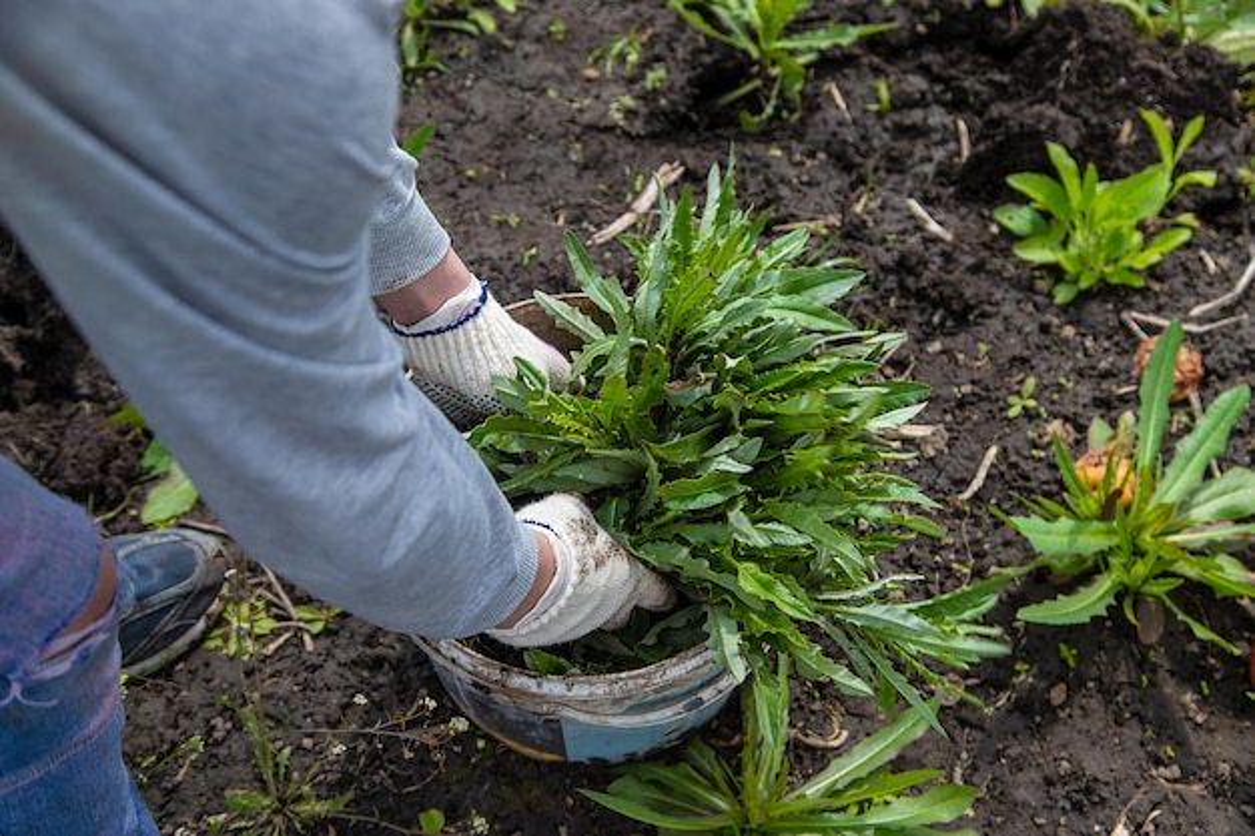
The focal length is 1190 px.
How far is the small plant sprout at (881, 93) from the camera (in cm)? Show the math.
Endpoints: (885, 77), (875, 113)
Actual size ≈ 8.3 cm
Apparent size = √((885 - 875)² + (113 - 77)²) = 37 px
Depth = focal length × actual size / apparent size = 1190 × 8.3 / 37 = 266.9 cm
